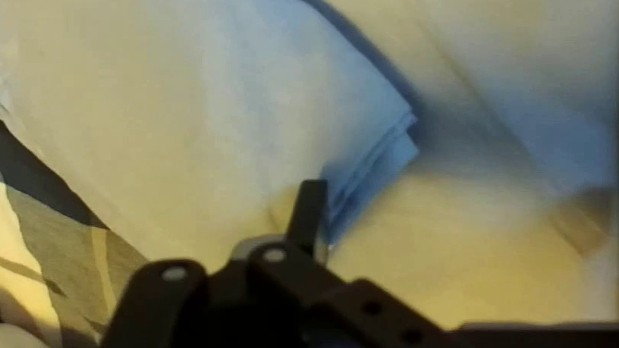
**Question:** Where along the depth axis is the longer grey folded cloth at pixel x=183, y=58, counting from the camera (cm)? Roughly is fine. Write numbers in words.
**Answer:** Twenty centimetres.

**Question:** How much further away from here is the spot at pixel x=546, y=321 than the folded sheet at pixel x=488, y=20 (cm)? Roughly is fine. Write numbers in words.
**Answer:** Three centimetres.

**Question:** How far apart are the folded sheet at pixel x=488, y=20 and the longer grey folded cloth at pixel x=183, y=58 in real space, point to point (cm)? Roughly is fine. Write numbers in words.
**Answer:** Ten centimetres.

**Question:** how far away is the spot at pixel x=215, y=107 from the camera in this shot
Use cm. Roughly is fine. Write numbers in words.
**Answer:** Twenty centimetres.

**Question:** How far is the spot at pixel x=54, y=14 from me, looking through this camera (cm)? Roughly is fine. Write numbers in words.
**Answer:** Twenty-four centimetres.

**Question:** Depth of the spot at pixel x=261, y=271 from the viewer (cm)? Roughly is fine. Write numbers in words.
**Answer:** Eleven centimetres.

**Question:** Compare the depth of the spot at pixel x=529, y=58 and the spot at pixel x=146, y=228; which is closer to the camera?
**Answer:** The spot at pixel x=529, y=58.

**Question:** Along the viewing direction, how far away is the spot at pixel x=337, y=128 (cm)? Roughly is fine. Write numbers in words.
**Answer:** Eighteen centimetres.

